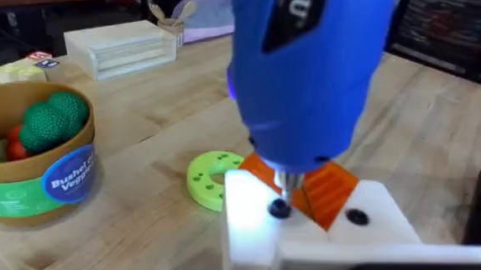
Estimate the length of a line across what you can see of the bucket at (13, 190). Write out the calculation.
Actual span ≈ 15.5 cm
Opposite edges: (19, 82), (19, 225)
Span in pixels = 225 − 82 = 143 px
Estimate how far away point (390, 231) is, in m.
0.110
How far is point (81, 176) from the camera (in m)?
0.305
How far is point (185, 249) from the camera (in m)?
0.310
